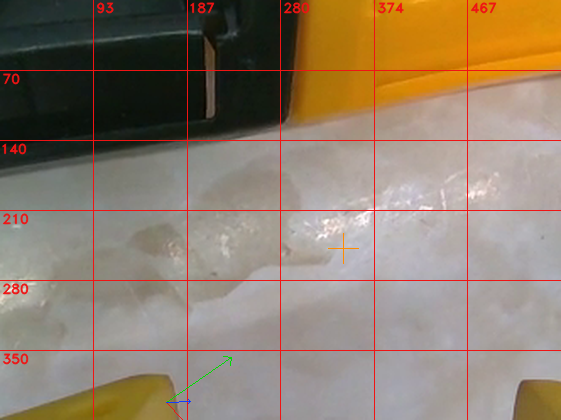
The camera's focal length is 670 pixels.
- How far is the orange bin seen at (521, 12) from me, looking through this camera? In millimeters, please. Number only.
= 132
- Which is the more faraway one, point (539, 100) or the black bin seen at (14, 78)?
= point (539, 100)
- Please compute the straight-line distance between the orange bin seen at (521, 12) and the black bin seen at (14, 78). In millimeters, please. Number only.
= 98
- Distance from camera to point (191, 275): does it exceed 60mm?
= Yep.
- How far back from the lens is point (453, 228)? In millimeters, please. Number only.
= 174
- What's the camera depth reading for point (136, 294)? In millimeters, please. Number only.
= 154
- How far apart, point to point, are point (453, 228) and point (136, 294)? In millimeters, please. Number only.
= 82
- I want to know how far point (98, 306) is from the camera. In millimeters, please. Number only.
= 152
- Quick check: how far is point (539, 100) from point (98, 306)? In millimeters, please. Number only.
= 129
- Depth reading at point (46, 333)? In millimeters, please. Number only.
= 149
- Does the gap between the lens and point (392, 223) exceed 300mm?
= Nope.
